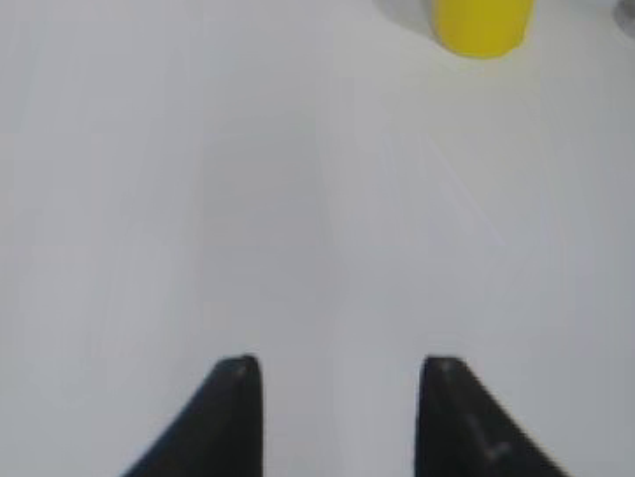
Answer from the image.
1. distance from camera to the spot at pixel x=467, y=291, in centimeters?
35.2 cm
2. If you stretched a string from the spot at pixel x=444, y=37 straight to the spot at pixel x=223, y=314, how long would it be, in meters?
0.196 m
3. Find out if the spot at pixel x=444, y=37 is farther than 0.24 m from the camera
Yes
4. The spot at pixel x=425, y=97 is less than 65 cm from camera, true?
Yes
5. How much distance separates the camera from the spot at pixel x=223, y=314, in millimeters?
351 mm
